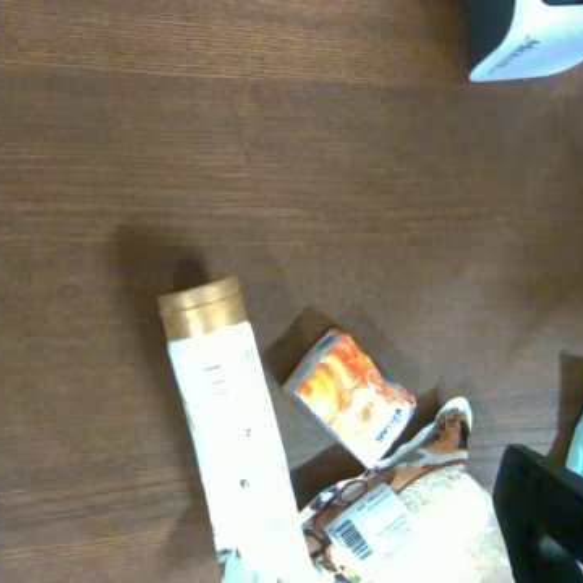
<question>Which direction should the gold cap at (x=200, y=310) be nudged, left or right, to bring it sideways toward the white scanner in the picture?
a. right
b. left</question>
<answer>a.</answer>
<question>Would you be wrong to say the white scanner is in neither the centre nor the left of the picture?
a. no
b. yes</question>
<answer>a.</answer>
<question>Relative to the barcode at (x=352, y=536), which way, right or left in the camera view, is the gripper's sideways misalignment?
a. left
b. right</question>
<answer>a.</answer>
<question>Which word wrongly describes where the gold cap at (x=200, y=310) is relative to the barcode, right or left?
a. right
b. left</question>
<answer>a.</answer>
<question>Which side of the photo, bottom or top, should a crop start from so that the gold cap at (x=200, y=310) disappears before the barcode?
a. bottom
b. top</question>
<answer>b.</answer>
<question>If y increases upward from the bottom of the image, is the y of the barcode minus the y of the gold cap at (x=200, y=310) positive or negative?
a. negative
b. positive</question>
<answer>a.</answer>
